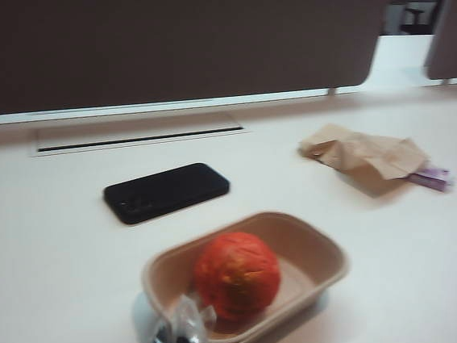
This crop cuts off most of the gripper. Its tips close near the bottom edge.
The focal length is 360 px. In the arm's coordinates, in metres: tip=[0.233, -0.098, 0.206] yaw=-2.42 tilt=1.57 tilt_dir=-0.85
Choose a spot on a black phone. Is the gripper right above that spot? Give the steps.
Black phone: pixel (168, 193)
Going straight down, the gripper lands: below the picture
Offset right in the picture ≈ -0.043 m
Offset up in the picture ≈ 0.360 m
Picture right, in the arm's axes = (cos(yaw), sin(yaw)) = (cos(-2.42), sin(-2.42)) = (-0.751, -0.661)
Picture up, in the arm's axes = (-sin(yaw), cos(yaw)) = (0.661, -0.751)
Move = offset right · picture right + offset up · picture up = -0.043 · (-0.751, -0.661) + 0.360 · (0.661, -0.751) = (0.270, -0.242) m
Target = tip + move = (0.233, -0.098) + (0.270, -0.242) = (0.503, -0.340) m
Length of the move = √(0.270² + (-0.242)²) = 0.363 m
Lined up (within 0.02 m)? 0.363 ≥ 0.02, so no
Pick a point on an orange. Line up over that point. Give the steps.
Orange: pixel (237, 275)
Going straight down, the gripper lands: below the picture
Offset right in the picture ≈ 0.034 m
Offset up in the picture ≈ 0.159 m
Picture right, in the arm's axes = (cos(yaw), sin(yaw)) = (cos(-2.42), sin(-2.42)) = (-0.751, -0.661)
Picture up, in the arm's axes = (-sin(yaw), cos(yaw)) = (0.661, -0.751)
Move = offset right · picture right + offset up · picture up = 0.034 · (-0.751, -0.661) + 0.159 · (0.661, -0.751) = (0.080, -0.142) m
Target = tip + move = (0.233, -0.098) + (0.080, -0.142) = (0.313, -0.240) m
Length of the move = √(0.080² + (-0.142)²) = 0.163 m
Lined up already (within 0.02 m)? 0.163 ≥ 0.02, so no
